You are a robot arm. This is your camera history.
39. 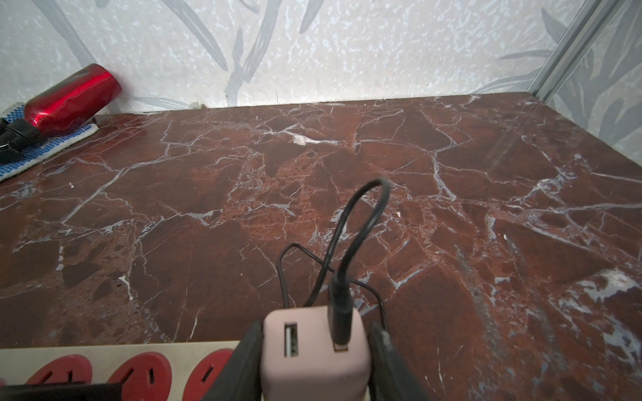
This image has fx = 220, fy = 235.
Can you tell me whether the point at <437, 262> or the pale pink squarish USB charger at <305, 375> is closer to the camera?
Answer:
pale pink squarish USB charger at <305, 375>
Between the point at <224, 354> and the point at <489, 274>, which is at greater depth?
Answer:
point at <489, 274>
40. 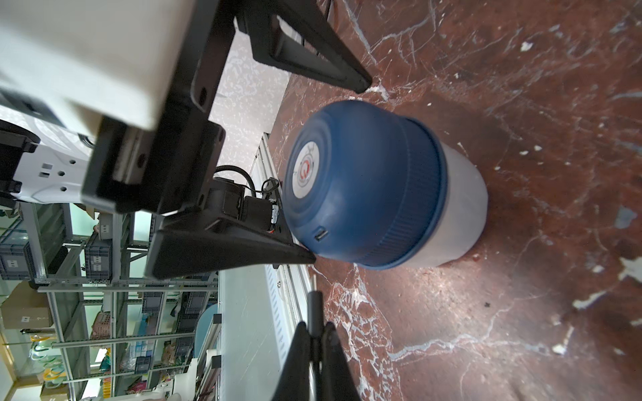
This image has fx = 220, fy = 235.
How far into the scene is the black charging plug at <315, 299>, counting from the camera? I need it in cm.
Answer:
8.8
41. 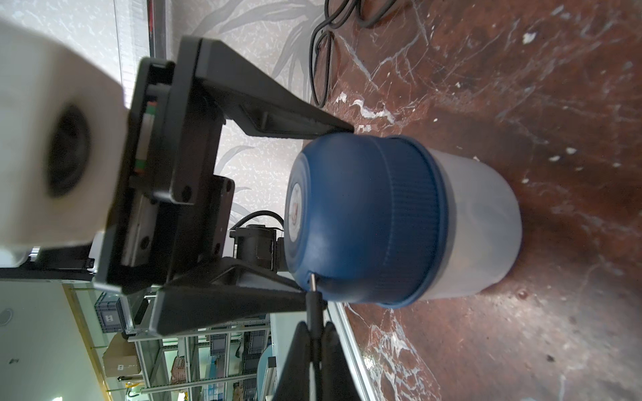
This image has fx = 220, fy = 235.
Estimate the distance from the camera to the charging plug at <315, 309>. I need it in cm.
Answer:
8.7
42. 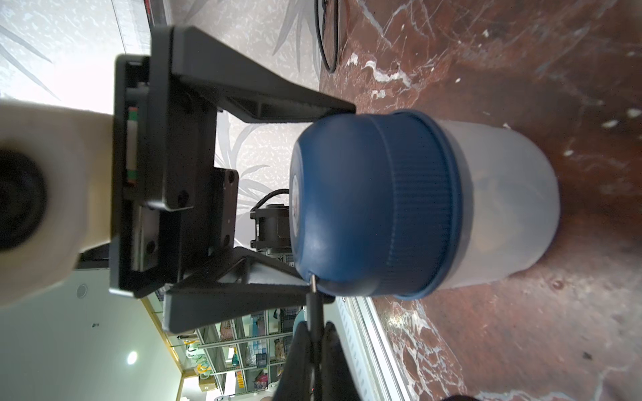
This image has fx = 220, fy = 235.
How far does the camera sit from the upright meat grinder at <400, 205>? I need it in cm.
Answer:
7.9
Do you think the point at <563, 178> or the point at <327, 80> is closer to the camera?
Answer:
point at <563, 178>
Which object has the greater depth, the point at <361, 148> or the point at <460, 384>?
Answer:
point at <460, 384>
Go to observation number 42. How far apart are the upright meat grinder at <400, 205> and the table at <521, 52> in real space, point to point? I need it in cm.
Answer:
11.0
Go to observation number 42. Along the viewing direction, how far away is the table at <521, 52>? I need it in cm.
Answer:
11.5
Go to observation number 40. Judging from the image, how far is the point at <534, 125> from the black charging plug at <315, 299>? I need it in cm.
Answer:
15.7
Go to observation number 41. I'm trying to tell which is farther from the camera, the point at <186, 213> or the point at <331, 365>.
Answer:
point at <186, 213>
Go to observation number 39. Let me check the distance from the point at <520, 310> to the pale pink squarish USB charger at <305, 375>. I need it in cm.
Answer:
20.1
